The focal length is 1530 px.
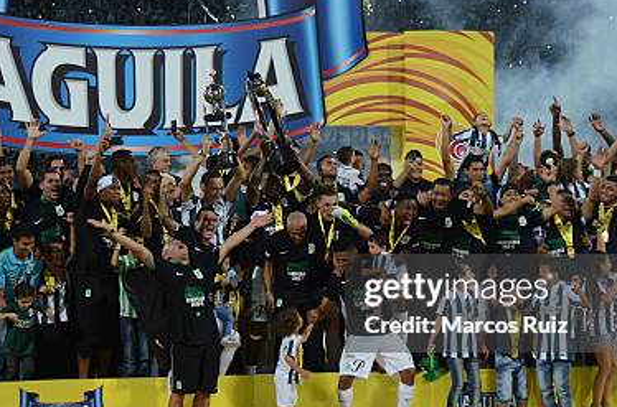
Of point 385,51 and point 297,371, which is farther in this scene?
point 385,51

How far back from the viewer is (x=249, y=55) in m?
13.7

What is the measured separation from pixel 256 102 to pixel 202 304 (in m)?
2.75

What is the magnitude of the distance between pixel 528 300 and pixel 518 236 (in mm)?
464

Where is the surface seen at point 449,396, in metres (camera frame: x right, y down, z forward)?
(0.97, 1.33, 10.61)

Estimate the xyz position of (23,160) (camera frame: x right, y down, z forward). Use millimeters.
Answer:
(-2043, -308, 10932)

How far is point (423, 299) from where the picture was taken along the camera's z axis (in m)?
10.7

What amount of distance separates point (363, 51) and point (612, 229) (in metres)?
4.04

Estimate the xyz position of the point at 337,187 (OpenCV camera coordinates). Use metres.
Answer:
(0.22, -0.12, 11.58)

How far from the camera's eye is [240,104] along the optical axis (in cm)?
1354

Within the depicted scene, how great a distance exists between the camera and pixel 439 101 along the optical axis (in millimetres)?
15197

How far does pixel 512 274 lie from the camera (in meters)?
10.8

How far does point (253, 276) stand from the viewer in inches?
434

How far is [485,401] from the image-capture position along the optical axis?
35.6 feet

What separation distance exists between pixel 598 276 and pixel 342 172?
7.97 feet

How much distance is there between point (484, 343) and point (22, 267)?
3235 millimetres

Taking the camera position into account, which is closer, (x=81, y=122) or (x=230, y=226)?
(x=230, y=226)

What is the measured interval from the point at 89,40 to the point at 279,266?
3716mm

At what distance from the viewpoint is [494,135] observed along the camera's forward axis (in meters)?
12.9

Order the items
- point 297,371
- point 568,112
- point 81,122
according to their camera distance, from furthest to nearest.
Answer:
point 568,112, point 81,122, point 297,371

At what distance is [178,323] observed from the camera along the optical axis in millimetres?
9577

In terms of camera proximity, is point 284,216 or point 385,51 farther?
point 385,51

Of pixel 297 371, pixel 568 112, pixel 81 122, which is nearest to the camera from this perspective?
pixel 297 371
